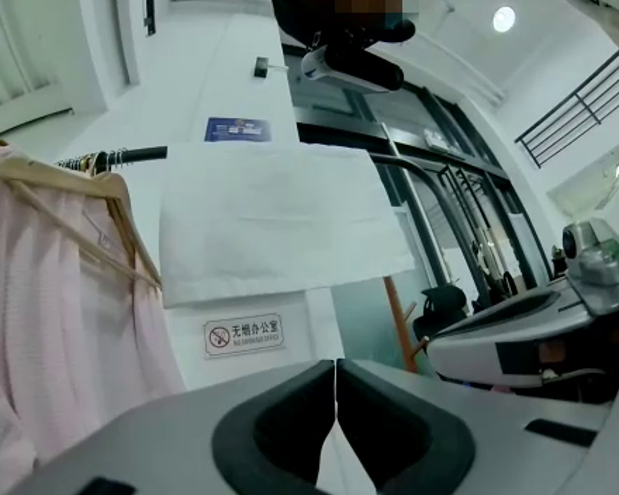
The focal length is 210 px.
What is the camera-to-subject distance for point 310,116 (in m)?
1.488

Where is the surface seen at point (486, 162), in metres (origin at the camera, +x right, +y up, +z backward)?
(2.477, 1.267, -2.336)

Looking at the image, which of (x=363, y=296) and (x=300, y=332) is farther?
(x=363, y=296)

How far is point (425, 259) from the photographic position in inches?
53.92

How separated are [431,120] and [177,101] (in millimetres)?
3301

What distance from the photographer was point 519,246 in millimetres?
1786

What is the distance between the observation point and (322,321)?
27.08 inches

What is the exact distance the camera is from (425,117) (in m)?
2.654

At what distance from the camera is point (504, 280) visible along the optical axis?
1464 millimetres

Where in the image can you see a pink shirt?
(13,349)

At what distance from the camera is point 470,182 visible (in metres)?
2.022

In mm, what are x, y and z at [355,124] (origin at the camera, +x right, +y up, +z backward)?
(361, 1036, -1620)

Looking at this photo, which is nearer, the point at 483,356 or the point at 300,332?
the point at 483,356

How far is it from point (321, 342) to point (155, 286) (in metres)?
0.502

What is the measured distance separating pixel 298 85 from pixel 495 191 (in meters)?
2.655

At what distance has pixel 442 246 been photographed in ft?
4.796

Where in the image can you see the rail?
(113,156)

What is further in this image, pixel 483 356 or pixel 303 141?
pixel 303 141

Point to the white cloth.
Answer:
(273, 227)

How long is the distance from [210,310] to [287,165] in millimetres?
489
